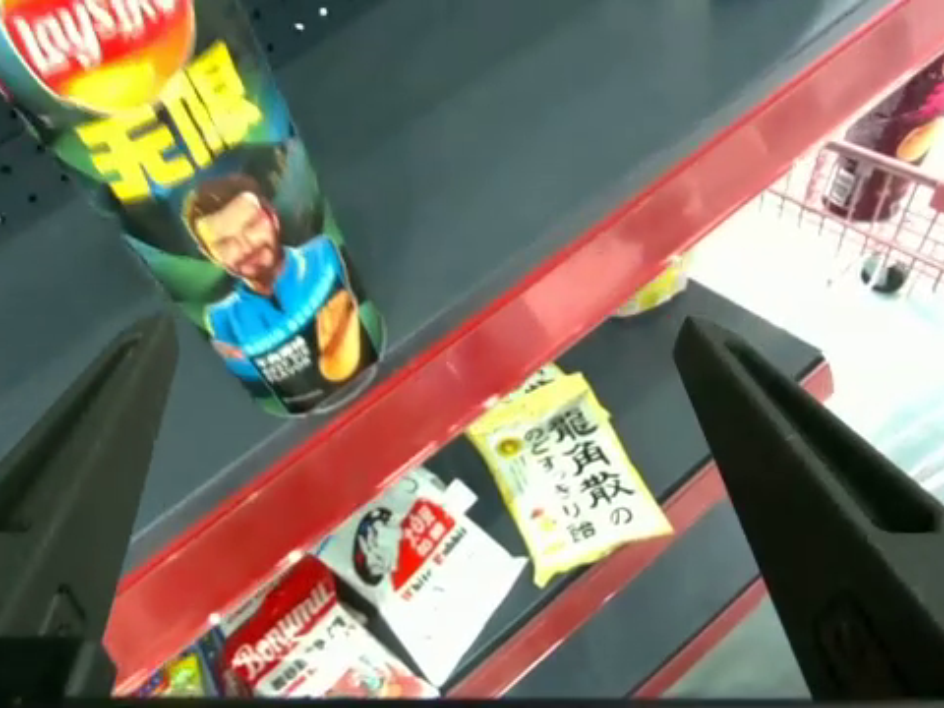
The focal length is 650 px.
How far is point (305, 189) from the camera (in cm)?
20.5
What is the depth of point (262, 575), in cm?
26.6
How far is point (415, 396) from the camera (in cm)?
27.2
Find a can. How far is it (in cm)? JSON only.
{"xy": [136, 85], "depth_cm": 15.9}
